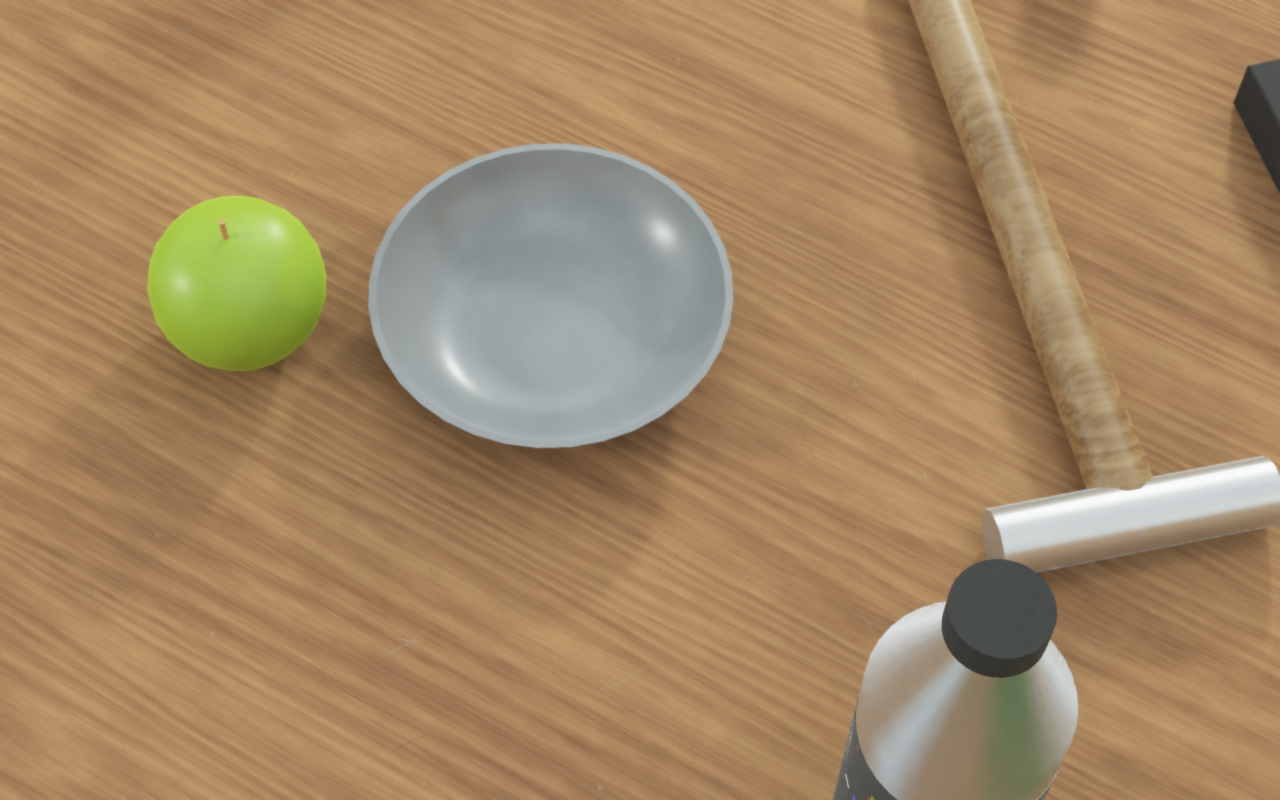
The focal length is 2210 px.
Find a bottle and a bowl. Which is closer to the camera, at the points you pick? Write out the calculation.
Bottle: pixel (965, 697), depth ≈ 62.0 cm
Bowl: pixel (550, 295), depth ≈ 89.4 cm
Comparison: 62.0 < 89.4
Closer: bottle
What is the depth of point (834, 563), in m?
0.839
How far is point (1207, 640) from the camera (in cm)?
82.4
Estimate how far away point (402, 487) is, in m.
0.853
